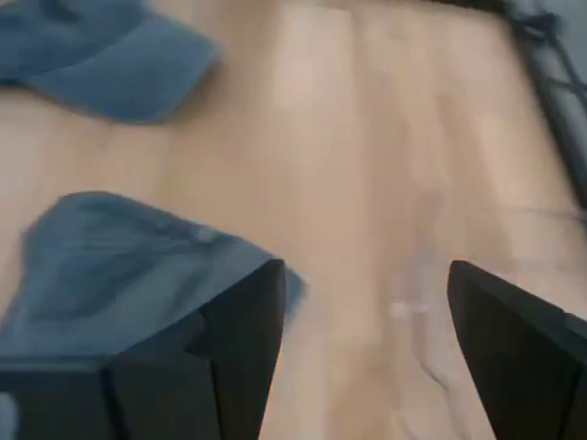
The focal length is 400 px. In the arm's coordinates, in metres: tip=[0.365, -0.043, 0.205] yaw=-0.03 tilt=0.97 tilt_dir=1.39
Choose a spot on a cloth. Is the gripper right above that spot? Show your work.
Cloth: pixel (129, 267)
Spot straight below the gripper: (279, 408)
Gap right in the image ~ -0.111 m
Gap up in the image ~ 0.076 m
Image right, in the arm's axes = (cos(yaw), sin(yaw)) = (cos(-0.03), sin(-0.03)) = (1.000, -0.030)
Image up, in the arm's axes = (-sin(yaw), cos(yaw)) = (0.030, 1.000)
Move = gap right * image right + gap up * image up = -0.111 * (1.000, -0.030) + 0.076 * (0.030, 1.000) = (-0.109, 0.079) m
Goal = tip + move = (0.365, -0.043) + (-0.109, 0.079) = (0.256, 0.036) m
Distance to move = sqrt((-0.109)**2 + 0.079**2) = 0.135 m
Lined up (within 0.02 m)? 0.135 >= 0.02, so no
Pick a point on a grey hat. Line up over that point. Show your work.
Grey hat: pixel (99, 53)
Spot straight below the gripper: (279, 408)
Gap right in the image ~ -0.186 m
Gap up in the image ~ 0.272 m
Image right, in the arm's axes = (cos(yaw), sin(yaw)) = (cos(-0.03), sin(-0.03)) = (1.000, -0.030)
Image up, in the arm's axes = (-sin(yaw), cos(yaw)) = (0.030, 1.000)
Move = gap right * image right + gap up * image up = -0.186 * (1.000, -0.030) + 0.272 * (0.030, 1.000) = (-0.178, 0.278) m
Goal = tip + move = (0.365, -0.043) + (-0.178, 0.278) = (0.187, 0.235) m
Distance to move = sqrt((-0.178)**2 + 0.278**2) = 0.330 m
Lined up to begin with (within 0.02 m)? 0.330 >= 0.02, so no
